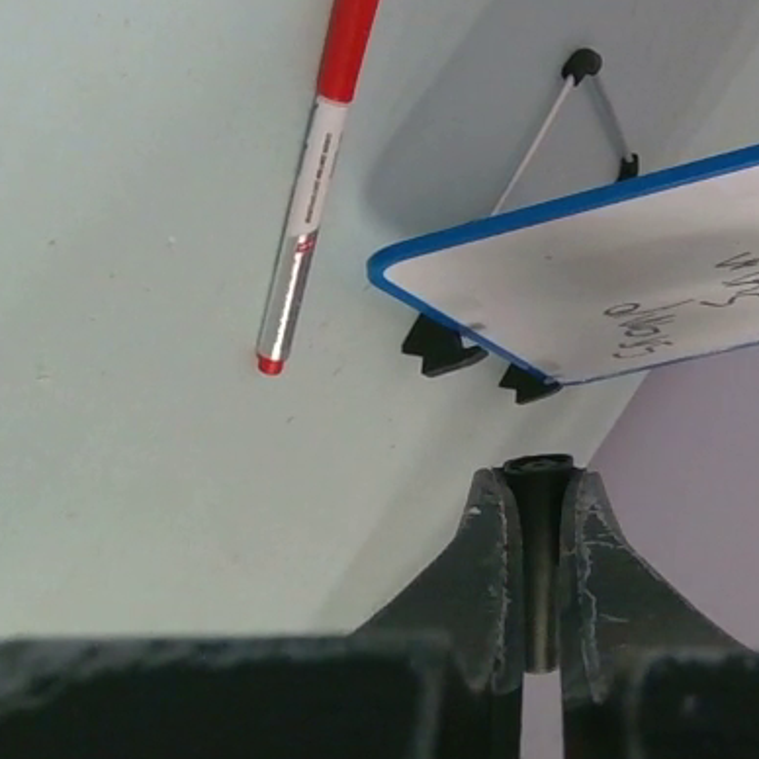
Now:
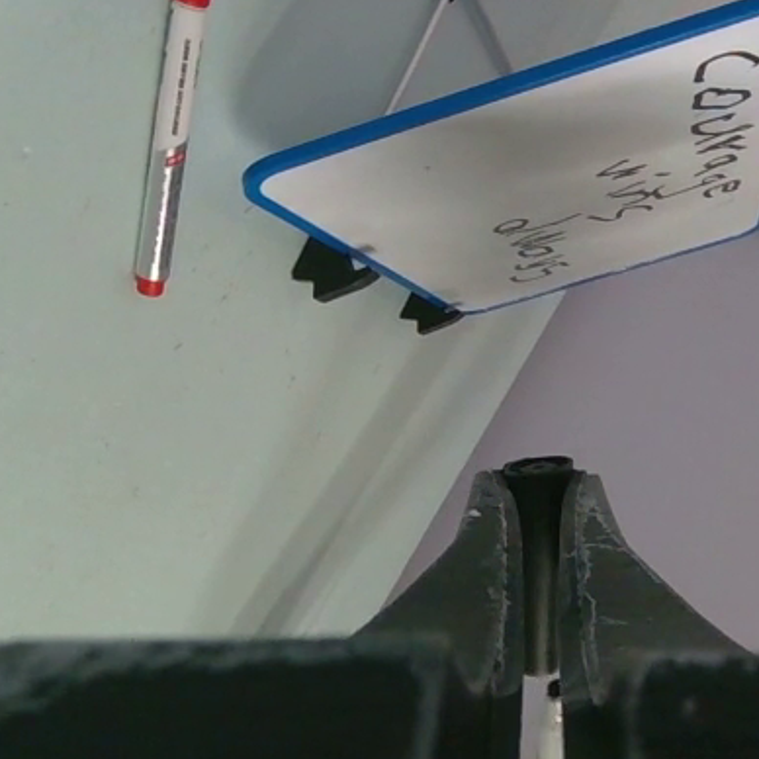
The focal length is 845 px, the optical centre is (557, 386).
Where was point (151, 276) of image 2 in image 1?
[273, 356]
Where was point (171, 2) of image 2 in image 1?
[316, 98]
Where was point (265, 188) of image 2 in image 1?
[388, 273]
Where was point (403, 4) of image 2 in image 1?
[529, 90]
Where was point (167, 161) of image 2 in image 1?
[298, 247]
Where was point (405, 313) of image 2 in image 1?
[504, 383]
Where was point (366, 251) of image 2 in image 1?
[476, 328]
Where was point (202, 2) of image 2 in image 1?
[345, 98]
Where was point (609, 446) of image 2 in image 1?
[693, 518]
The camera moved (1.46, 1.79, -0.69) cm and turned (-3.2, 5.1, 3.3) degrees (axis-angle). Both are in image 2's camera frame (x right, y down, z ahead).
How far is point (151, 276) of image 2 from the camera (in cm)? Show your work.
Same point in image 1: (273, 356)
Lens distortion: small
Corrected for the turn = (273, 356) rotated by (3.2, -5.1, -3.3) degrees = (183, 326)
Parallax in y = 326 - 276 = 50 px
Pixels from centre = 326 - 386 = -60 px
Depth = (focal length * move down - pixels from centre * move ahead) / parallax = (845 * 1.79 - (-60) * (-0.69)) / 50 = (1512.55 - 41.4) / 50 = 1471.15 / 50 = 29.4 cm
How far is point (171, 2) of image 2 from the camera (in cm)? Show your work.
Same point in image 1: (316, 98)
Lens distortion: small
Corrected for the turn = (316, 98) rotated by (3.2, -5.1, -3.3) degrees = (208, 52)
Parallax in y = 52 - 2 = 50 px
Pixels from centre = 52 - 386 = -334 px
Depth = (focal length * move down - pixels from centre * move ahead) / parallax = (845 * 1.79 - (-334) * (-0.69)) / 50 = (1512.55 - 230.46) / 50 = 1282.09 / 50 = 25.6 cm
